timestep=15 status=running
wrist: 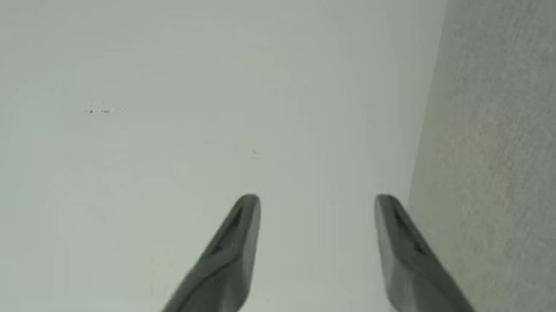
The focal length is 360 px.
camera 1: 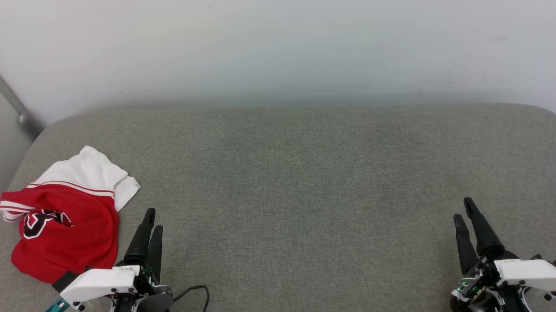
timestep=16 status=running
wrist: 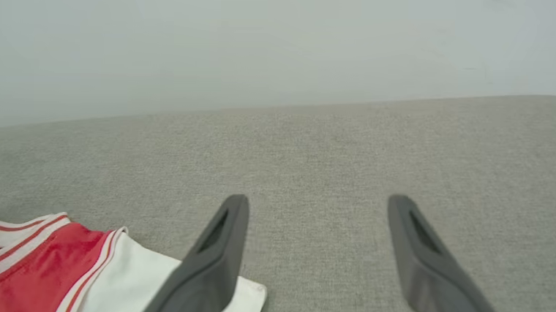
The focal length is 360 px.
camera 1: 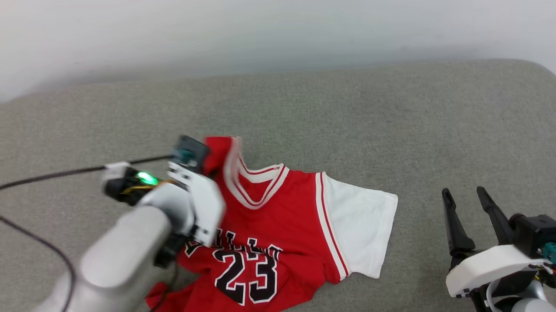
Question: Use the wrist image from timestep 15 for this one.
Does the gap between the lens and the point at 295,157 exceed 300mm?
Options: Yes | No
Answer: Yes

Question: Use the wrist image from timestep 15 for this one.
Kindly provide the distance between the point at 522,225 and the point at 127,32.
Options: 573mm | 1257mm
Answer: 573mm

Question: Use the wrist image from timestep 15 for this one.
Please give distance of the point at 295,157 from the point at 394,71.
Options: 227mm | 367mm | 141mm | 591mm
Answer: 227mm

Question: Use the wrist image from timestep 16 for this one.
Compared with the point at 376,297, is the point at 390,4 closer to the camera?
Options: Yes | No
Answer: No

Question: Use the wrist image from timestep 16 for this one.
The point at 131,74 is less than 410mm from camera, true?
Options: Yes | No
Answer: No

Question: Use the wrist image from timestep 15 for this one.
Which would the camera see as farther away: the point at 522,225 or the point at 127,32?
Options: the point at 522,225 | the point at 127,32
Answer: the point at 127,32

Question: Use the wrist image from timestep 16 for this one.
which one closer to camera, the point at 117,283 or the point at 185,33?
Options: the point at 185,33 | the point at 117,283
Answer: the point at 117,283

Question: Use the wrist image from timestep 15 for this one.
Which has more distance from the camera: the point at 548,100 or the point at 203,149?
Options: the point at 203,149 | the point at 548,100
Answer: the point at 203,149

